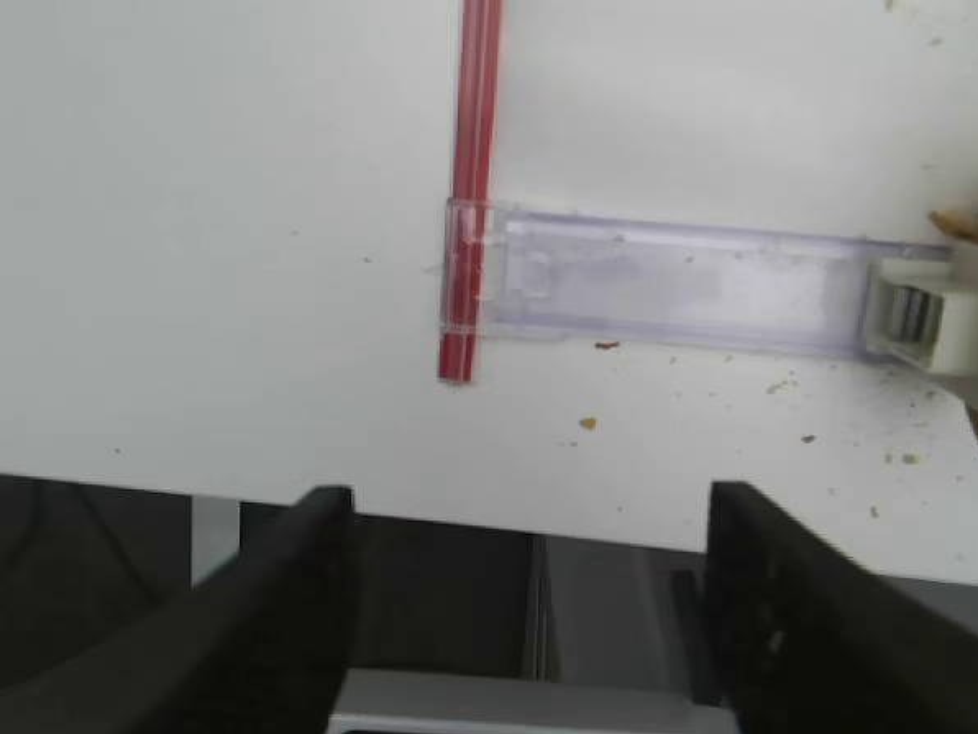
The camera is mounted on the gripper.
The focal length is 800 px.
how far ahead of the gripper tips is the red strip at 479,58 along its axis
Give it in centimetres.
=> Still 13.3 centimetres.
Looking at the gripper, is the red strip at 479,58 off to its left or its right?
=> left
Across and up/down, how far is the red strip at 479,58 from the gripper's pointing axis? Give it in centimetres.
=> Move 1.2 centimetres to the left and 6.5 centimetres up.
